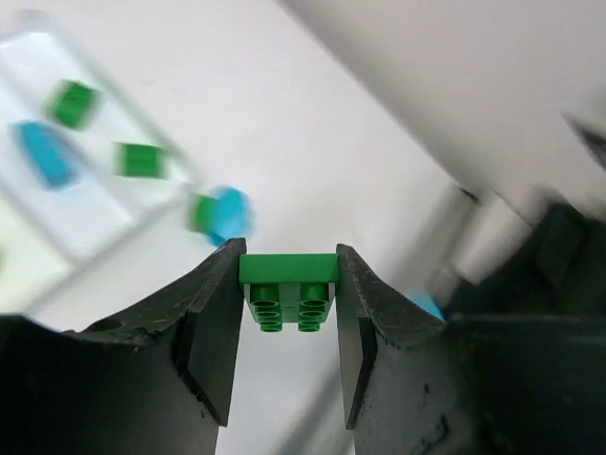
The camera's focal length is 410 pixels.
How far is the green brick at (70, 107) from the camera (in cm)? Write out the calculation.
Actual size ≈ 4.9 cm
Endpoints: (62, 124), (82, 84)
Size in pixels = sqrt((82 - 62)^2 + (124 - 84)^2) = 45 px
Distance = focal length * actual size / size in pixels = 410 * 4.9 / 45 = 44.6 cm
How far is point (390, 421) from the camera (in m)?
0.064
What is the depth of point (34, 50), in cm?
45.2
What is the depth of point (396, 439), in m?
0.062
